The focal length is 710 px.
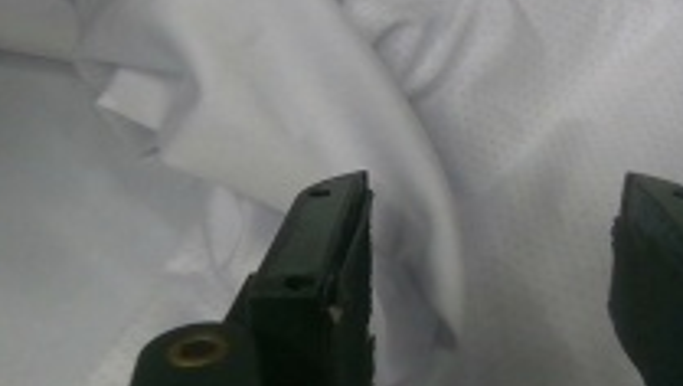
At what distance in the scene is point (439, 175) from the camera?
11.0cm

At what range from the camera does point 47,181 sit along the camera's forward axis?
0.547ft

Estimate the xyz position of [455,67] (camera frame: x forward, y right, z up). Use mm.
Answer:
(161, 26, 29)

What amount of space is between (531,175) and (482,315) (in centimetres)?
3.6

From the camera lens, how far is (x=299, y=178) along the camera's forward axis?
4.46 inches

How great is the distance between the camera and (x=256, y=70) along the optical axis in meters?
0.114

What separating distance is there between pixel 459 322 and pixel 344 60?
45 millimetres

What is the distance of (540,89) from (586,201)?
2.9cm

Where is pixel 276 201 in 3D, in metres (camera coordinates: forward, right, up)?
(0.117, -0.010, -0.001)

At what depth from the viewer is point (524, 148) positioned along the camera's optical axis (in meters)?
0.149

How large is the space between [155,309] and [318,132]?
57mm

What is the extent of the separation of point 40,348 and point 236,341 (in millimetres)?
93

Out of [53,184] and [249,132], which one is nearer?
[249,132]

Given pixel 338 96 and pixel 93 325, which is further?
pixel 93 325

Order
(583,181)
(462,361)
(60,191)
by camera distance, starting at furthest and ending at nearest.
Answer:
(60,191)
(583,181)
(462,361)

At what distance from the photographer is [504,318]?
0.130m

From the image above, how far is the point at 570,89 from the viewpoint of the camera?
155 millimetres

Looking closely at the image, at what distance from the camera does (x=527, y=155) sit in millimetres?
148

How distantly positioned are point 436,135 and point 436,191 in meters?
0.048

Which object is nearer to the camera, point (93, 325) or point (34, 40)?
point (93, 325)

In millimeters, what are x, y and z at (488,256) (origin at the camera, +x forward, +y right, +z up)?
(137, 29, -13)

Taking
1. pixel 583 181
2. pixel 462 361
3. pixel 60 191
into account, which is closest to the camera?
pixel 462 361

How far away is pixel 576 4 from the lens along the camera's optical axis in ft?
0.543
